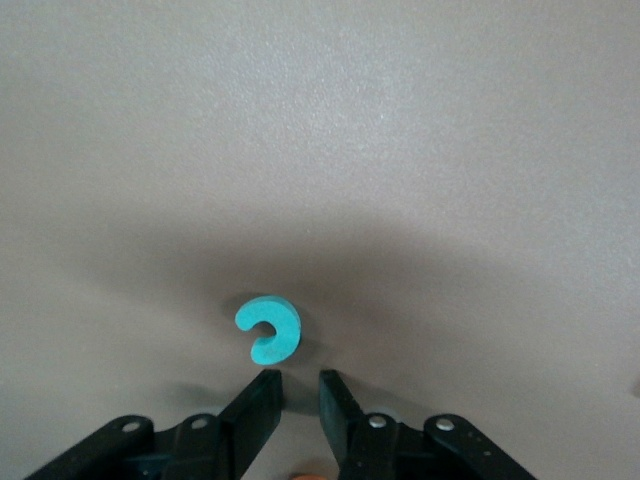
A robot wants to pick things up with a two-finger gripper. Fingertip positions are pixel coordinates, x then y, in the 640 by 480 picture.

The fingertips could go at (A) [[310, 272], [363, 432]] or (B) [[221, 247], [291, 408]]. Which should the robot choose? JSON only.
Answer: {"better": "B", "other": "misses"}

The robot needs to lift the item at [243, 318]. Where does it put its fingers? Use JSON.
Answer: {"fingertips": [[211, 305], [328, 342]]}

